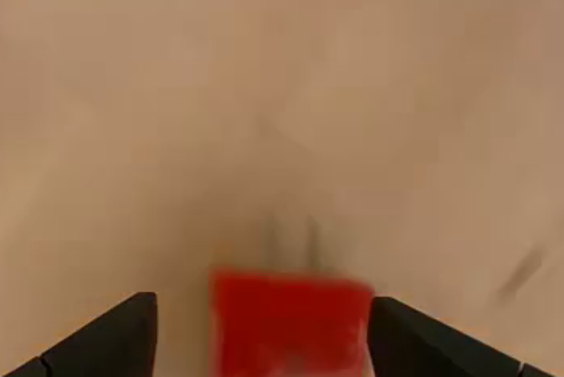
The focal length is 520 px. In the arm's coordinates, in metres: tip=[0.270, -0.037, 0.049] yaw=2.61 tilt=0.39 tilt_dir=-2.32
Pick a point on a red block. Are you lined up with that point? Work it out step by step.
Red block: at (287, 369)
Going straight down, the gripper lands at: (241, 300)
Offset right in the picture ~ 0.012 m
Offset up in the picture ~ -0.018 m
Picture right, in the arm's axes = (cos(yaw), sin(yaw)) = (cos(2.61), sin(2.61)) = (-0.862, 0.507)
Picture up, in the arm's axes = (-sin(yaw), cos(yaw)) = (-0.507, -0.862)
Move = offset right * picture right + offset up * picture up = 0.012 * (-0.862, 0.507) + (-0.018) * (-0.507, -0.862) = (-0.001, 0.022) m
Goal = tip + move = (0.270, -0.037) + (-0.001, 0.022) = (0.269, -0.015) m
Length of the move = sqrt((-0.001)**2 + 0.022**2) = 0.022 m
Lined up (within 0.02 m)? 0.022 >= 0.02, so no
